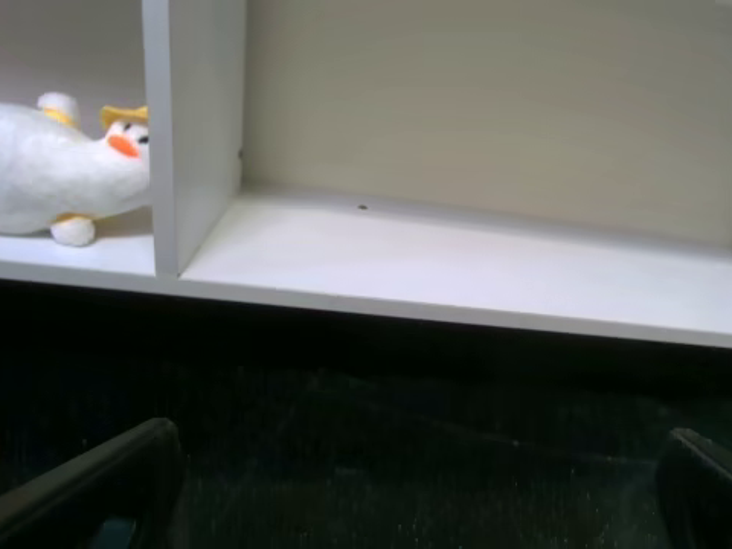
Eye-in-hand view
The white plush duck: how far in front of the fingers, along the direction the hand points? about 0.193 metres
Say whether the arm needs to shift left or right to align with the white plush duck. left
